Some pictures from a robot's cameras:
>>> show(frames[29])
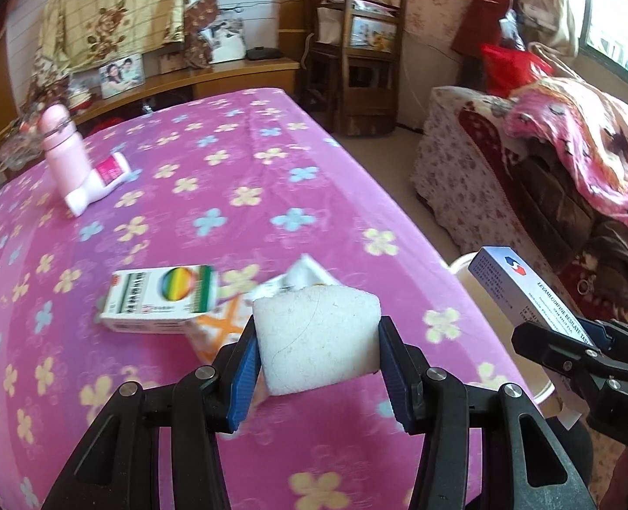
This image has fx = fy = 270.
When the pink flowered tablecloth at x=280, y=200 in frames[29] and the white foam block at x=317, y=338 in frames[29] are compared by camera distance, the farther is the pink flowered tablecloth.
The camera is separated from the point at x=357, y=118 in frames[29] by 129.1cm.
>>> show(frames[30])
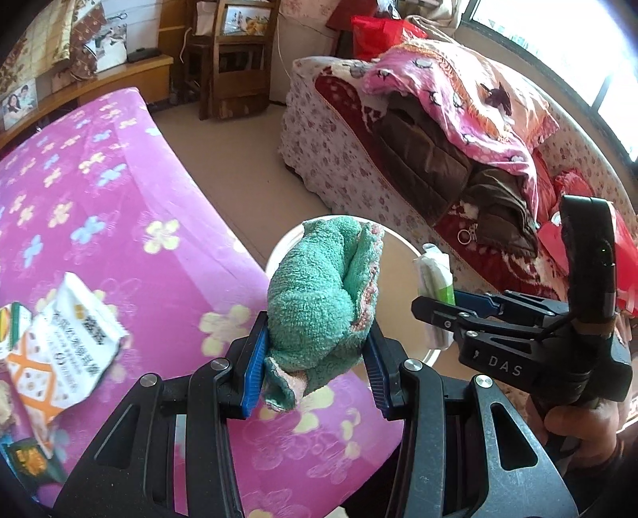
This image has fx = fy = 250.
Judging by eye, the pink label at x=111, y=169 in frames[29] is 29.4cm from the camera.
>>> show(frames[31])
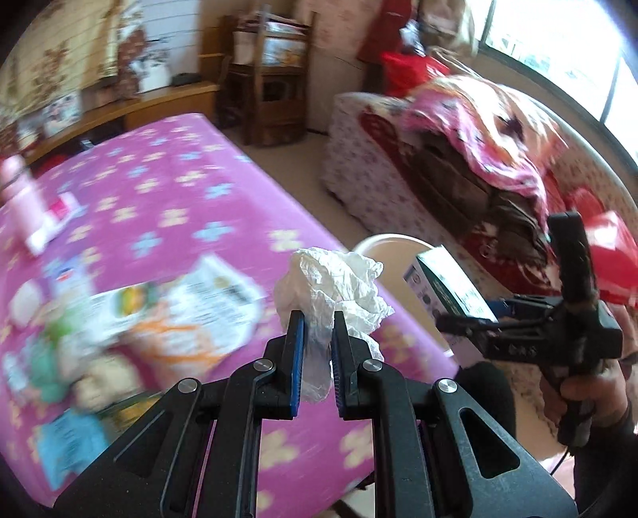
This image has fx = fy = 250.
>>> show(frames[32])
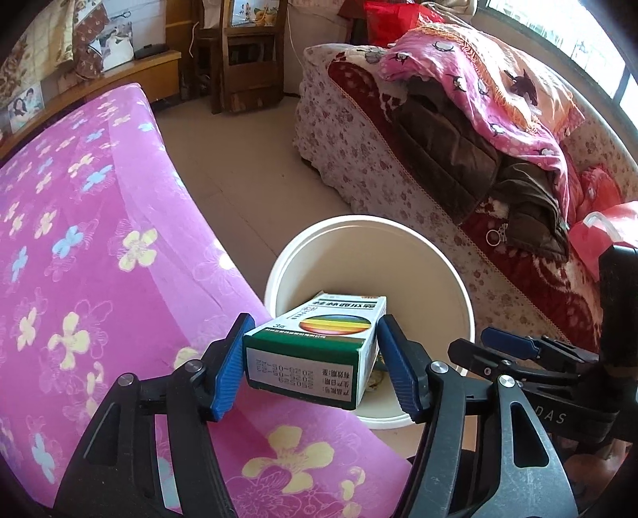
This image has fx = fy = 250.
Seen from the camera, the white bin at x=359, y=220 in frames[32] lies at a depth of 32.0cm.
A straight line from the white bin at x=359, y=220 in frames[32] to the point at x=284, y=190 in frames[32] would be 58.4cm long.
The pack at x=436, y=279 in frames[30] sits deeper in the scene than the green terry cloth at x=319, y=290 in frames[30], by 5.7cm.
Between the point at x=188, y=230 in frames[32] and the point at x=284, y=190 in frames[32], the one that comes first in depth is the point at x=188, y=230 in frames[32].
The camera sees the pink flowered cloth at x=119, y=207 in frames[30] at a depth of 19.2cm.
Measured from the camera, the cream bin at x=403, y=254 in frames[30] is 38.9cm away.
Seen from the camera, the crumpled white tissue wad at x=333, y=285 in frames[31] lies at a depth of 12.4cm.
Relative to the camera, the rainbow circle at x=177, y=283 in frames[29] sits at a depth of 19.7cm.
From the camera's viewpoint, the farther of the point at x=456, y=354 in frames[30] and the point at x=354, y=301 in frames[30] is the point at x=456, y=354 in frames[30].
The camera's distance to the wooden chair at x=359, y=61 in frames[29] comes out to 112.4cm.
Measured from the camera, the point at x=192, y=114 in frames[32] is 109.4cm away.
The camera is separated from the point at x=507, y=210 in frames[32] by 38.5cm.
